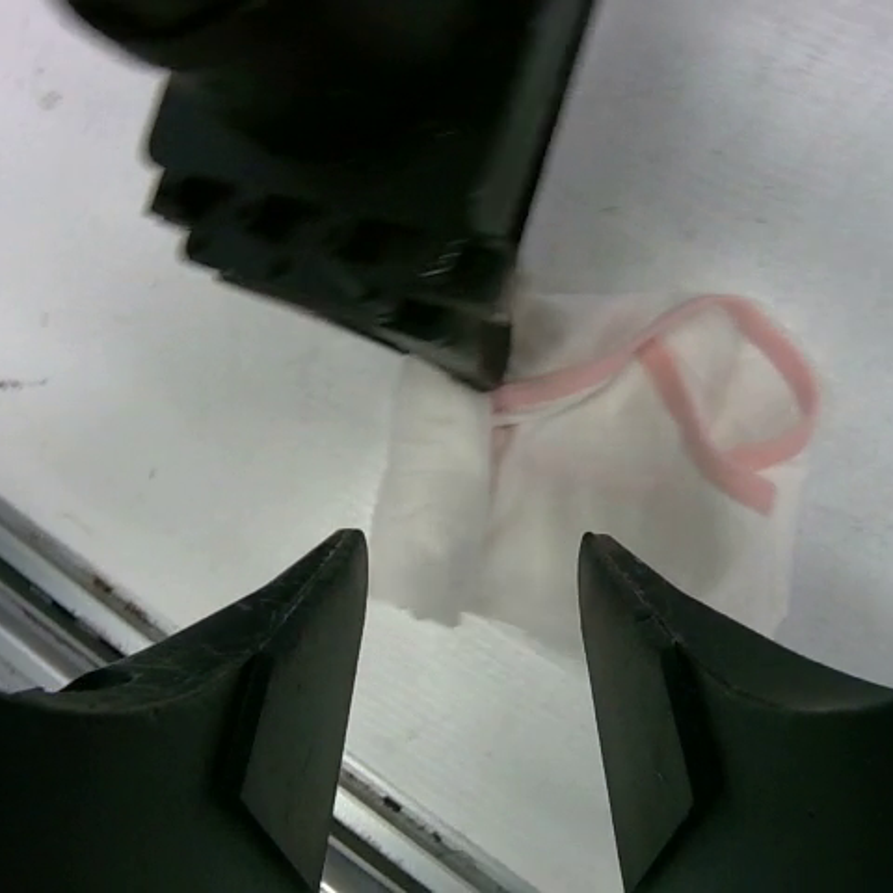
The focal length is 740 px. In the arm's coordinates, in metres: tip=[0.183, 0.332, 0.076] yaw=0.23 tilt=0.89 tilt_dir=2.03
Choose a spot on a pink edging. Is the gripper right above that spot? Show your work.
Pink edging: at (730, 469)
Going straight down, the gripper lands at: (530, 503)
Error right in the picture ≈ 0.058 m
Error up in the picture ≈ 0.011 m
Picture right, in the arm's axes = (cos(yaw), sin(yaw)) = (cos(0.23), sin(0.23)) = (0.974, 0.228)
Picture up, in the arm's axes = (-sin(yaw), cos(yaw)) = (-0.228, 0.974)
Move = error right × picture right + error up × picture up = 0.058 × (0.974, 0.228) + 0.011 × (-0.228, 0.974) = (0.054, 0.024) m
Target = tip + move = (0.183, 0.332) + (0.054, 0.024) = (0.237, 0.356) m
Length of the move = √(0.054² + 0.024²) = 0.059 m
Lined up (within 0.02 m)? 0.059 ≥ 0.02, so no
